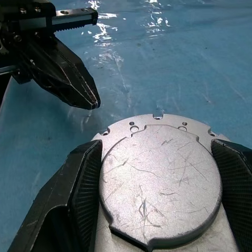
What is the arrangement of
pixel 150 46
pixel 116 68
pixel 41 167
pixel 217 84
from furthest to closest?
pixel 150 46, pixel 116 68, pixel 217 84, pixel 41 167

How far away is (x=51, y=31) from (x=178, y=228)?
154 millimetres

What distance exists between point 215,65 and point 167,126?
17.3 cm

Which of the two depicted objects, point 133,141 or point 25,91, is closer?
point 133,141

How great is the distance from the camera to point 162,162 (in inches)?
3.49

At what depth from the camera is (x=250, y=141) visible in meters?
0.158

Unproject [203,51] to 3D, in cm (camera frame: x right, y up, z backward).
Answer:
(10.1, 9.8, -26.5)

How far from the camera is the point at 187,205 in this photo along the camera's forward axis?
7.4 cm

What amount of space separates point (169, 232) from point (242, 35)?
32.0cm

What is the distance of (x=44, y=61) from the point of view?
0.134 metres

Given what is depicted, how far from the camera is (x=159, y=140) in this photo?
0.098 m

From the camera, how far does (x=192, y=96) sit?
7.90 inches

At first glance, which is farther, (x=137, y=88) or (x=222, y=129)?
(x=137, y=88)

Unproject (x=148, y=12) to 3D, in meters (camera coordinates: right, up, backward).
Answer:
(0.042, 0.207, -0.372)

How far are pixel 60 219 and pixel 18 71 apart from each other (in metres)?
0.140

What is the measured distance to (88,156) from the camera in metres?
0.081

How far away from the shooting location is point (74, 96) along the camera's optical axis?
13.0 centimetres
